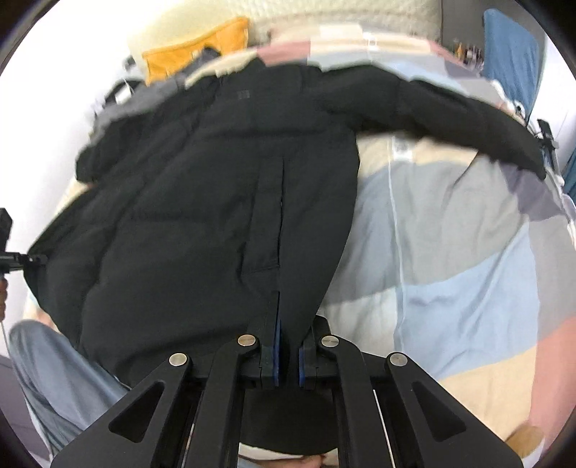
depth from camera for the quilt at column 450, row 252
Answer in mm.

199mm

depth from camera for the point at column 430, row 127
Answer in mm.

248mm

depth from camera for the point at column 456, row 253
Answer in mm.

197mm

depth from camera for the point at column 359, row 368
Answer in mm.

62mm

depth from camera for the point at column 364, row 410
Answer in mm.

44mm

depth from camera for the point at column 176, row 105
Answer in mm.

428mm

